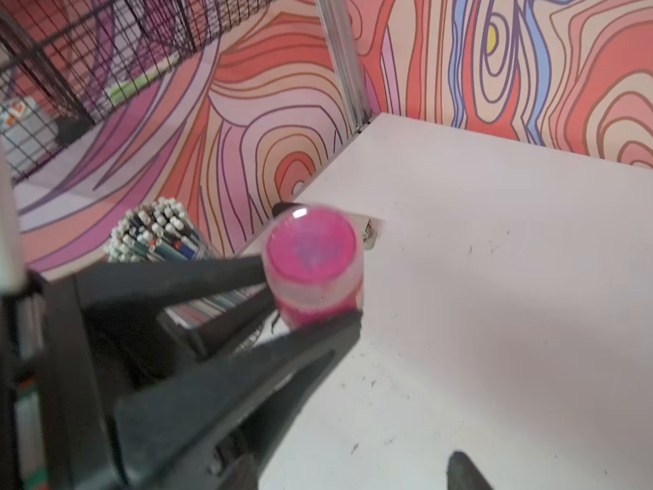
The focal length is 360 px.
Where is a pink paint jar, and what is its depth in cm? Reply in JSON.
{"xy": [313, 255], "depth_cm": 11.6}
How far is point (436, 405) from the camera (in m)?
0.36
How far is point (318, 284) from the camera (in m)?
0.11
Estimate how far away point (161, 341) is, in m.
0.13
